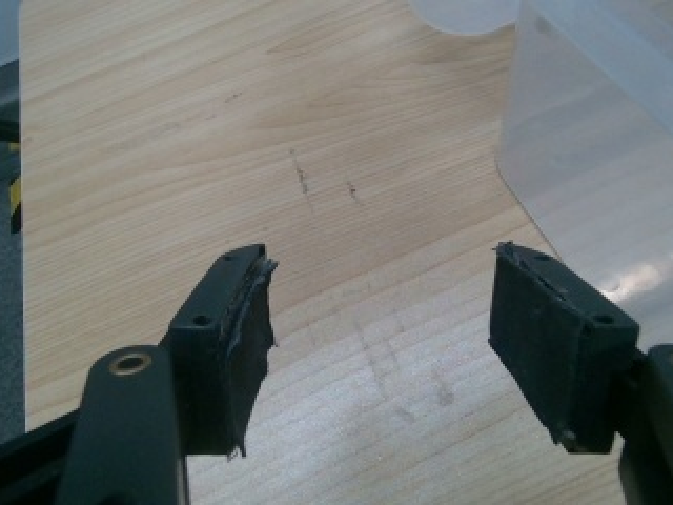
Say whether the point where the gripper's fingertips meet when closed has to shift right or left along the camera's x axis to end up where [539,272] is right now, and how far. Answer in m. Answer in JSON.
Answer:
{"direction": "right", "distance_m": 0.029}

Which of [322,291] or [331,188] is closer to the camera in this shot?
[322,291]

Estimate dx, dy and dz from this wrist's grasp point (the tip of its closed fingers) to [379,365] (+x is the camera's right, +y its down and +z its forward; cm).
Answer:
(0.7, 3.8, 6.5)

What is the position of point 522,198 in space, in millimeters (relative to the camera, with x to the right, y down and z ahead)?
(80, -23, 196)

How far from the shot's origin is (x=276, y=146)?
9.37 inches

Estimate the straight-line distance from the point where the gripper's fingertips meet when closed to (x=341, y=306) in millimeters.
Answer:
81

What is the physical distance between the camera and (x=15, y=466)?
0.061 m

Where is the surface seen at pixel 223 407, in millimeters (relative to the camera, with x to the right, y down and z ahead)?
(-18, 25, 74)

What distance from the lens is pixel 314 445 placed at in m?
0.168

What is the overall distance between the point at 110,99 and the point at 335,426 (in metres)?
0.237

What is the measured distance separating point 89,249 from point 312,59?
0.160m

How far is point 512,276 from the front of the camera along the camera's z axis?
94 mm

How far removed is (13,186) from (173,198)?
115.2cm

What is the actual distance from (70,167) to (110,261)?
0.248ft

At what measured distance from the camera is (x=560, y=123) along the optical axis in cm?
15.0

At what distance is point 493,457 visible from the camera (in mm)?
157

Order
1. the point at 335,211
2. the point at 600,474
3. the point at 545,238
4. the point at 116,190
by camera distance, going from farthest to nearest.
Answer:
the point at 116,190, the point at 335,211, the point at 545,238, the point at 600,474

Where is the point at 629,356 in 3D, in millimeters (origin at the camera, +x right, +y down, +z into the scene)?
(46, 16, 72)

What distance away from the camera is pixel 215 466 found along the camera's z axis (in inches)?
6.73

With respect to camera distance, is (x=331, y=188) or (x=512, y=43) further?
(x=512, y=43)

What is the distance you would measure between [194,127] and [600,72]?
202 millimetres

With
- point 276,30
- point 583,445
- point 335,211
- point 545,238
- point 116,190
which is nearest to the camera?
point 583,445

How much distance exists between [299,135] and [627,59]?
16.1cm

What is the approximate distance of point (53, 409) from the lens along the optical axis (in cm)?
19.2

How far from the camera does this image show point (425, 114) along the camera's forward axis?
9.10 inches

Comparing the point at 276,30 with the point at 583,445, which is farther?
the point at 276,30

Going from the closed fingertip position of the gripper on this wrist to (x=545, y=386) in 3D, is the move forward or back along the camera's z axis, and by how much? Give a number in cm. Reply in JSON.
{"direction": "back", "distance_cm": 2.9}
